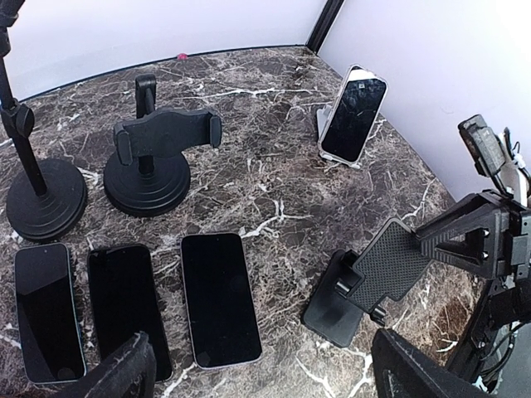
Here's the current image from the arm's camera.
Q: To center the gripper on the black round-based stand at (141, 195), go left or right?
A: Left.
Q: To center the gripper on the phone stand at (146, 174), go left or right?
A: Left.
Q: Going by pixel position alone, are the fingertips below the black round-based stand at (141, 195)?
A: Yes.
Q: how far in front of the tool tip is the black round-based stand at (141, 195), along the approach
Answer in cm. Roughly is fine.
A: 22 centimetres.
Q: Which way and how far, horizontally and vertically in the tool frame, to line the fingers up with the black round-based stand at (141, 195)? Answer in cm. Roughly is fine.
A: 14 centimetres to the left, 3 centimetres down.
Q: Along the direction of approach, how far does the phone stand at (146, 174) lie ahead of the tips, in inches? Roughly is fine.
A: 10 inches.
